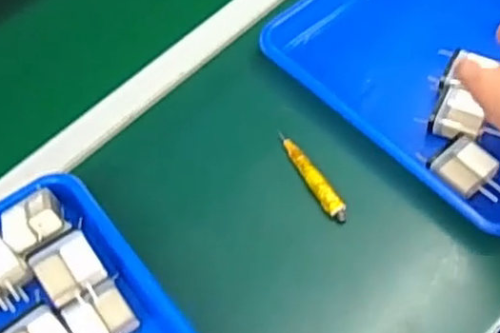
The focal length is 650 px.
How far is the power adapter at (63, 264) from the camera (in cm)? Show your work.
Edges: (40, 286), (96, 253)
Physical size ~ 5.2 cm
Size in pixels = sqrt((96 - 40)**2 + (286 - 253)**2) = 65 px
Depth = focal length * physical size / size in pixels = 650 * 5.2 / 65 = 52.0 cm
